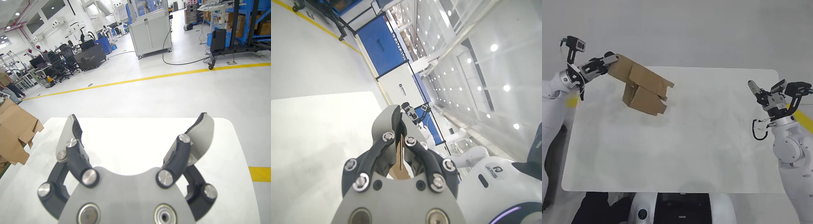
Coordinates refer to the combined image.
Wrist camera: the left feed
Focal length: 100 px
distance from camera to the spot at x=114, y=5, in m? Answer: 5.263m
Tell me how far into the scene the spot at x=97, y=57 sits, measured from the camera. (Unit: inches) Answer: 121.3in
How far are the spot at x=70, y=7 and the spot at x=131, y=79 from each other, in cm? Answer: 691.0cm
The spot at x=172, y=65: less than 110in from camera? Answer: yes
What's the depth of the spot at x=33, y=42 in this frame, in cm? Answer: 565.1cm
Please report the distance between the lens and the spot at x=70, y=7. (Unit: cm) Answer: 524.5cm
